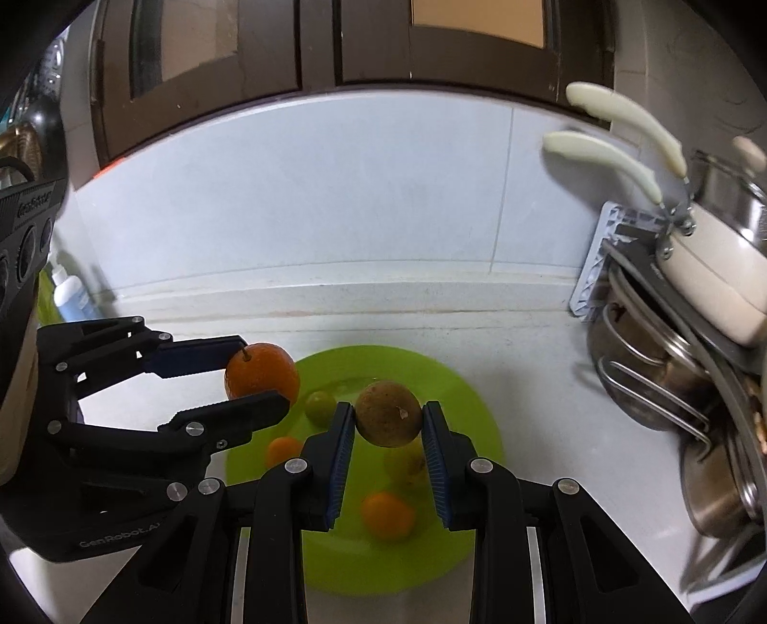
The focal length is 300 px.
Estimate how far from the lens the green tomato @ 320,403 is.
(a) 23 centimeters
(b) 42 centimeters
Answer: (a)
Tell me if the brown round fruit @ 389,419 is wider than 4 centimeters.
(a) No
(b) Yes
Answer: (a)
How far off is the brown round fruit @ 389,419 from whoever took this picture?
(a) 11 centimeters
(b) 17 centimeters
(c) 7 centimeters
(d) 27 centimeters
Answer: (a)
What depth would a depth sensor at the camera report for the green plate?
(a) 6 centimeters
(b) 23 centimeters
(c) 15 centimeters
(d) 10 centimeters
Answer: (c)
